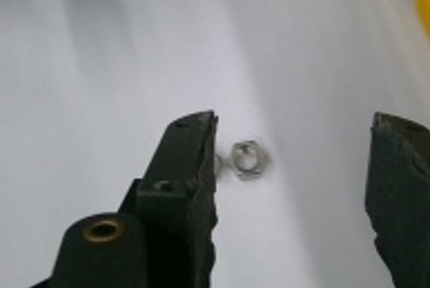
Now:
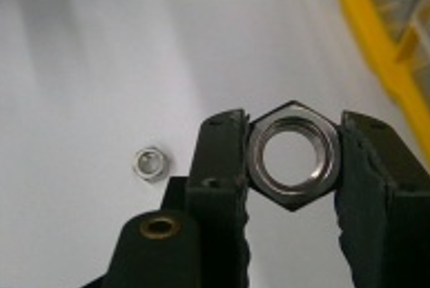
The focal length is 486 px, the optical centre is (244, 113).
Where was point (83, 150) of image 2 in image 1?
[127, 144]
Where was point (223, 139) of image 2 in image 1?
on the gripper
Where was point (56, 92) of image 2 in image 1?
[99, 79]
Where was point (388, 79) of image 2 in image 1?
out of view
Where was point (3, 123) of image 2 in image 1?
[39, 110]
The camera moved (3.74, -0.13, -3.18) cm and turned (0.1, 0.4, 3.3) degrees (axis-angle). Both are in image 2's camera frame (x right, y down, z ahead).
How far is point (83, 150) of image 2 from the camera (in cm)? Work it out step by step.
Match in image 1: (127, 144)
Lens distortion: small
Without the rotation = (127, 144) rotated by (-0.1, -0.4, -3.3) degrees = (125, 152)
Shift in x = 125 - 83 = 42 px
Pixels from centre = 125 - 244 = -119 px
Depth = (focal length × move right - pixels from centre × move ahead) / shift = (486 × 3.74 - (-119) × (-3.18)) / 42 = (1817.64 - 378.42) / 42 = 1439.22 / 42 = 34.3 cm
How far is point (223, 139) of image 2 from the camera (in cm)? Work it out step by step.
Match in image 1: it moves with the camera, so can't triangulate
Depth by eye ≈ 9.4 cm
